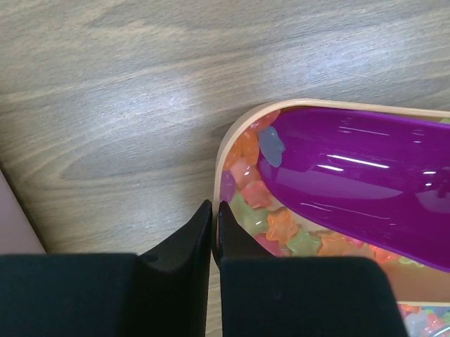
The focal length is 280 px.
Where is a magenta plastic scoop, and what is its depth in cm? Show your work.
Pixel: (364, 175)
Edge pixels: (350, 236), (370, 112)
Apparent size = sqrt((370 - 350)^2 + (236 - 112)^2) = 126 px
Actual size ≈ 7.4 cm
Depth = focal length * actual size / apparent size = 280 * 7.4 / 126 = 16.4 cm
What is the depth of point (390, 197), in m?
0.162
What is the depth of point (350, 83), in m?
0.160
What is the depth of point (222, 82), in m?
0.157
